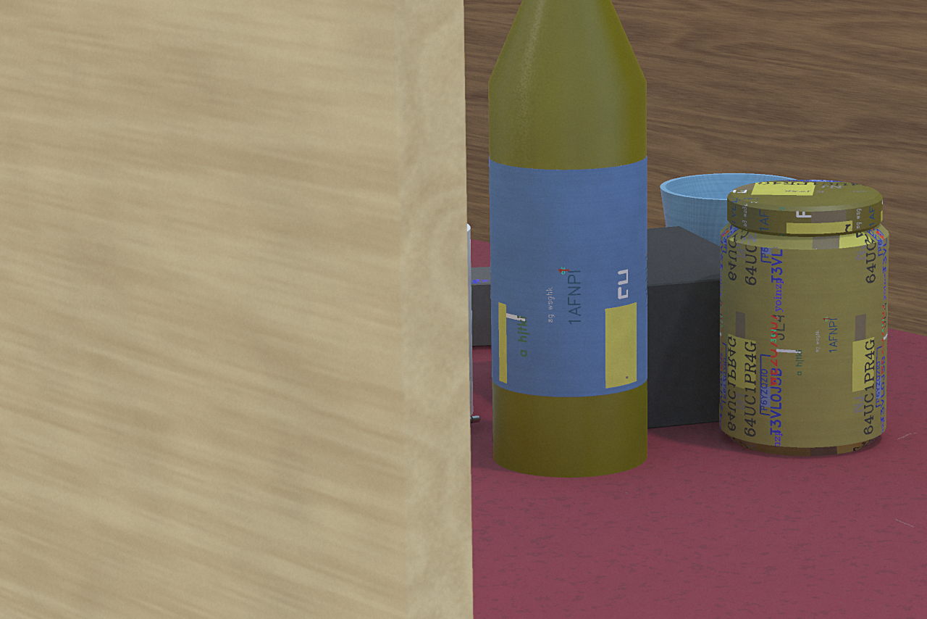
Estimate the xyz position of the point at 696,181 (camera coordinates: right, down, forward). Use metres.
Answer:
(0.135, -0.074, 1.754)

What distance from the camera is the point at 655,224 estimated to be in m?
2.128

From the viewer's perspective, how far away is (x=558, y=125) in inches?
55.98

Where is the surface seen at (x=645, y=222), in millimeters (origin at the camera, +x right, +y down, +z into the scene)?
(88, -42, 1461)

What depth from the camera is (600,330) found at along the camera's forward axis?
4.744 ft

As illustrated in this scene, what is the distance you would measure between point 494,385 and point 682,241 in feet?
0.648

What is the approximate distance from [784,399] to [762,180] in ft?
0.980

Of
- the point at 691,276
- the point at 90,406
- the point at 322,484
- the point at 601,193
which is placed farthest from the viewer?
the point at 691,276

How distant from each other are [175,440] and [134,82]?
0.089m

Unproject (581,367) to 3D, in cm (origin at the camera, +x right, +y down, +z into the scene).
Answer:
(5.6, 2.7, 144.7)

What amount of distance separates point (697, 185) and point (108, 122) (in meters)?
1.021

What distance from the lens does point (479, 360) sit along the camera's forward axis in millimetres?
1693

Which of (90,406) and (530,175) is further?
(530,175)

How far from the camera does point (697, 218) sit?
66.60 inches

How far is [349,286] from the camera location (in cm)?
69.4

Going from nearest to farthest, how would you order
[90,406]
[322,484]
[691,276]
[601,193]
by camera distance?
[322,484]
[90,406]
[601,193]
[691,276]

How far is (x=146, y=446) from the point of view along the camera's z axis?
2.521 feet

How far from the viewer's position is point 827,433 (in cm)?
148.2

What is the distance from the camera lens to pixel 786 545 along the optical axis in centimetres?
134.8

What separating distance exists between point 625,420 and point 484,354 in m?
0.255

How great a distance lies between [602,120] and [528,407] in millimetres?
144

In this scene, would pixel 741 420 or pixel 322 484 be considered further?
pixel 741 420

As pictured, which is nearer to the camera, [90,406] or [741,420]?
[90,406]
